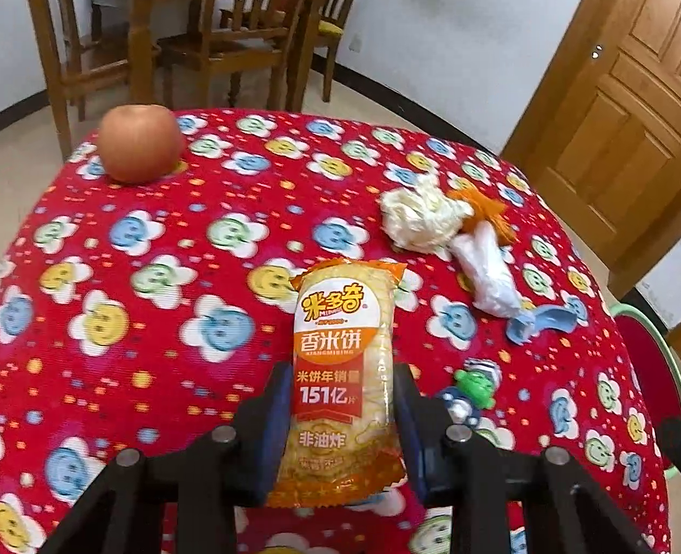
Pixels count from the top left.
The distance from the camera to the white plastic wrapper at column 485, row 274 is 21.0 cm.
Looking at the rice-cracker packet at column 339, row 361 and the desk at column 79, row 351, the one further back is the desk.
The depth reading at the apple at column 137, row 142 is 20.1 cm.
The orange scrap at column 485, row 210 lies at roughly 22.9 cm from the camera.
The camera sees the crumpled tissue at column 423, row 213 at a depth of 20.6 cm.
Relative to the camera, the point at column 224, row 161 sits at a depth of 26.5 cm.
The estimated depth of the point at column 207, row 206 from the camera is 22.5 cm.
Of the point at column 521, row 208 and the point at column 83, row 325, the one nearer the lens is the point at column 83, row 325.
